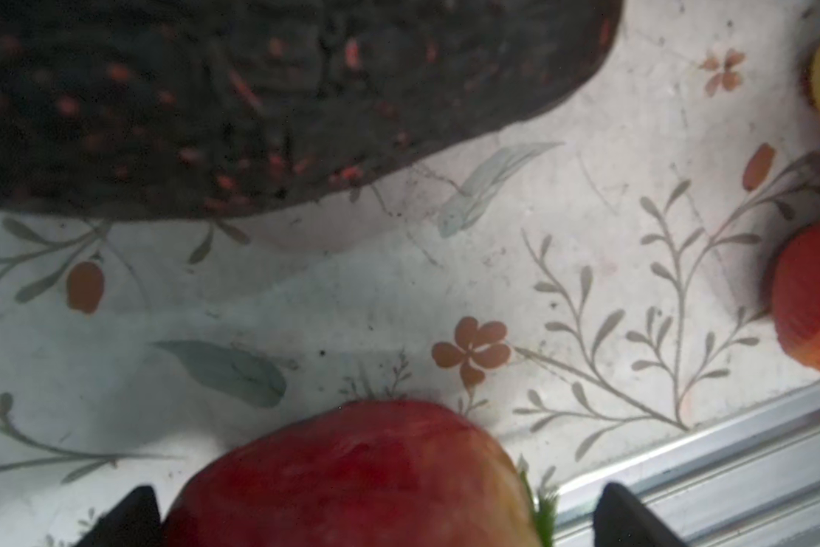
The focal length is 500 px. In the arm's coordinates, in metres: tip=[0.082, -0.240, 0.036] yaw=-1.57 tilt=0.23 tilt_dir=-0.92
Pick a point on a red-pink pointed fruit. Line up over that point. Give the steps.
Red-pink pointed fruit: pixel (357, 530)
Where the gripper would land: (371, 515)
Error right in the image ≈ -0.004 m
Error up in the image ≈ 0.005 m, after correcting for the viewing angle (in raw pixels, the point is below the landing spot)
Image right, in the arm's axes = (cos(yaw), sin(yaw)) = (cos(-1.57), sin(-1.57)) = (0.001, -1.000)
Image up, in the arm's axes = (-sin(yaw), cos(yaw)) = (1.000, 0.001)
Move = error right × image right + error up × image up = -0.004 × (0.001, -1.000) + 0.005 × (1.000, 0.001) = (0.005, 0.004) m
New position = tip + move = (0.082, -0.240) + (0.005, 0.004) = (0.087, -0.236) m
Distance to move = √(0.005² + 0.004²) = 0.006 m
Lined up before the move (within 0.02 m)? 0.006 < 0.02, so yes
